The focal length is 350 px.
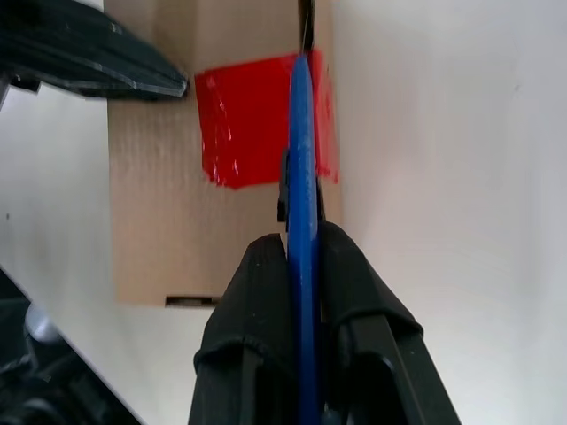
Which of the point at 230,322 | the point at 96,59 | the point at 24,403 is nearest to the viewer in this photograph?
the point at 230,322

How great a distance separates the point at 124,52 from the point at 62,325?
8.25 inches

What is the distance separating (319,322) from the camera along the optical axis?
6.6 cm

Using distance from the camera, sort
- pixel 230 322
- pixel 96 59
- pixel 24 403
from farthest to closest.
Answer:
1. pixel 24 403
2. pixel 96 59
3. pixel 230 322

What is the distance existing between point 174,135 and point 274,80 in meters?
0.042

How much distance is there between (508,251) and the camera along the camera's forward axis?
0.145m

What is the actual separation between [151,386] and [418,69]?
231mm

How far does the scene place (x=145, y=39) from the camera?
0.132 m

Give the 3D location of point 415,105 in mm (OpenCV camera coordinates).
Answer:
(64, -48, 161)

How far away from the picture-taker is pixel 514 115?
5.78 inches

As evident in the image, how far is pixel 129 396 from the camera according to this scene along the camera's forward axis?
22.0cm

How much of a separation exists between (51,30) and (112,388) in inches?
8.24

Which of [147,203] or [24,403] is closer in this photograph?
[147,203]

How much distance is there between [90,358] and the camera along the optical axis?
0.765 ft

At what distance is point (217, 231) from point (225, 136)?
0.033m

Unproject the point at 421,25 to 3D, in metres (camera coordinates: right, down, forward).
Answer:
(0.066, -0.085, 0.159)

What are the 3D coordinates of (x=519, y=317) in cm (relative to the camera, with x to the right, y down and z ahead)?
(10.0, 4.4, 14.2)

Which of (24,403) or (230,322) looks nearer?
(230,322)

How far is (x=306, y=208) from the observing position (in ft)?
0.252

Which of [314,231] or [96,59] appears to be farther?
[96,59]

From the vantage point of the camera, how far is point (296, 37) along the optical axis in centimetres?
11.4

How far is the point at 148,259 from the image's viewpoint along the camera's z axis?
13.2 cm

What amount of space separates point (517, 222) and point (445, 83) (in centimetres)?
6.8
